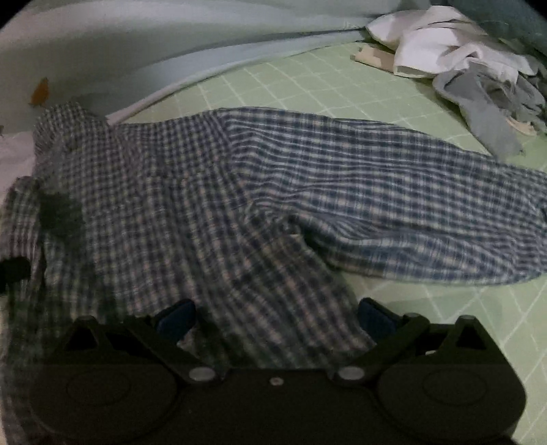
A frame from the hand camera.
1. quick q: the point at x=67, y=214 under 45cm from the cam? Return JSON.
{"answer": true}
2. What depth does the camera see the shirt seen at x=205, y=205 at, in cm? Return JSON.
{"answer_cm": 18.4}
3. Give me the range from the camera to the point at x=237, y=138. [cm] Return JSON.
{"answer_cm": 21.3}
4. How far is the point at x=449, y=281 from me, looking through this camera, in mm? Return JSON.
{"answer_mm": 144}
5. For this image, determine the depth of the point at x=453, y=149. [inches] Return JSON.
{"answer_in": 6.7}
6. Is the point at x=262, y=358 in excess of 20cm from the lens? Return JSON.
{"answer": false}
